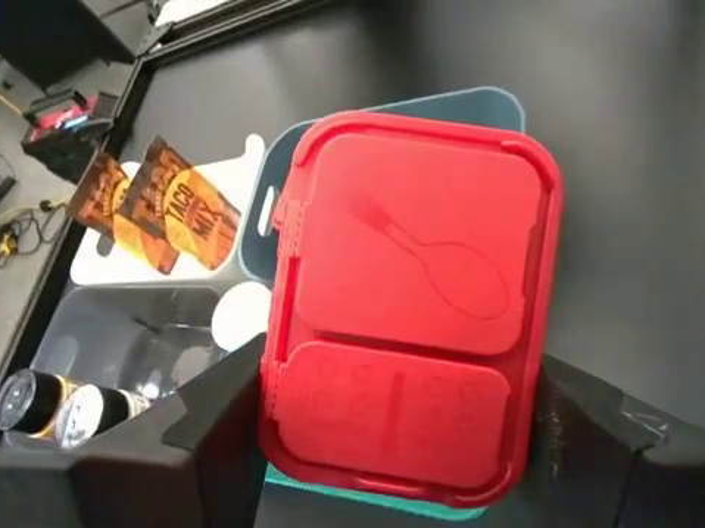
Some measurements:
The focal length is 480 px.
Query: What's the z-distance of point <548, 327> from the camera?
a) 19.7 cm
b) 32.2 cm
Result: b) 32.2 cm
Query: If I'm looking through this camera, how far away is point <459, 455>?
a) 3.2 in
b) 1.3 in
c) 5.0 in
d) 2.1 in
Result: a) 3.2 in
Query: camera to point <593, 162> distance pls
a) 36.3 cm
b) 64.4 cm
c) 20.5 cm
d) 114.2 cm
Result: a) 36.3 cm
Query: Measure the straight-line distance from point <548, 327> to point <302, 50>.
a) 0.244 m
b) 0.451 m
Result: b) 0.451 m
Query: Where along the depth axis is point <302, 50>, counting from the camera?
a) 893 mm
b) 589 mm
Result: b) 589 mm
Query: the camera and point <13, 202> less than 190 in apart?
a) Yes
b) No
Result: a) Yes
